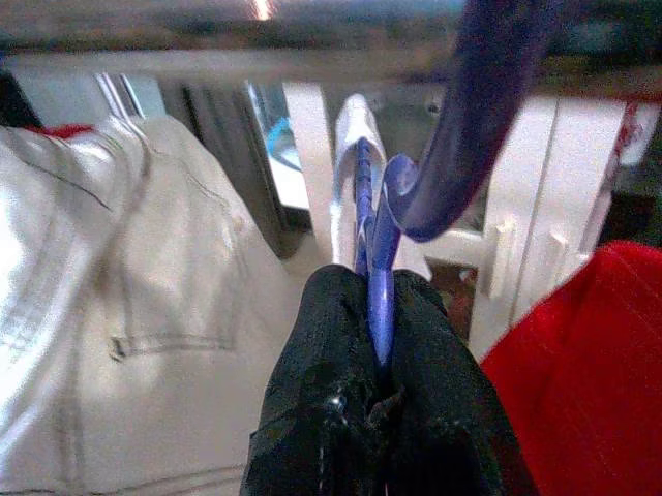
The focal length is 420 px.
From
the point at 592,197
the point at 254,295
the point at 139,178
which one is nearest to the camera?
the point at 139,178

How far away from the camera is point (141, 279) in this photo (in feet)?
0.823

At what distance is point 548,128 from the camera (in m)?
0.501

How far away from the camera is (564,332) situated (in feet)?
0.874

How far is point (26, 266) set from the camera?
178 mm

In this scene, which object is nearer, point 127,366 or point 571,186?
point 127,366

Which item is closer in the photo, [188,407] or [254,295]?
[188,407]

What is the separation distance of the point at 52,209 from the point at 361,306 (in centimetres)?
18.1

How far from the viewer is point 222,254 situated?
348mm

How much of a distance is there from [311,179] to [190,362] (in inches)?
20.14

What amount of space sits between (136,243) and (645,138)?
0.609 metres

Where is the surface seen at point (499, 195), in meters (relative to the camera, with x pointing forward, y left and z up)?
(0.589, -0.239, 0.068)

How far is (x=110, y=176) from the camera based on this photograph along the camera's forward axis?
24.1 cm

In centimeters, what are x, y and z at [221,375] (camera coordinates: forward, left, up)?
(30.1, 7.7, -9.4)

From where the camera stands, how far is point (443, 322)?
0.238ft

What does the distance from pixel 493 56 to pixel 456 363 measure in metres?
0.043

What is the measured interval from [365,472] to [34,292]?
192mm

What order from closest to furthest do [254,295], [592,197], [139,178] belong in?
[139,178] < [254,295] < [592,197]

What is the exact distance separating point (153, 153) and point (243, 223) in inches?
4.74

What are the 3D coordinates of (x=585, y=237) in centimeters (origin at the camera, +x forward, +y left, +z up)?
(57.0, -35.1, 1.0)

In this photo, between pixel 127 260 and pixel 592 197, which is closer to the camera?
pixel 127 260

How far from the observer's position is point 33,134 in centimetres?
21.5

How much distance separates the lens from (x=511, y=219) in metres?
0.605
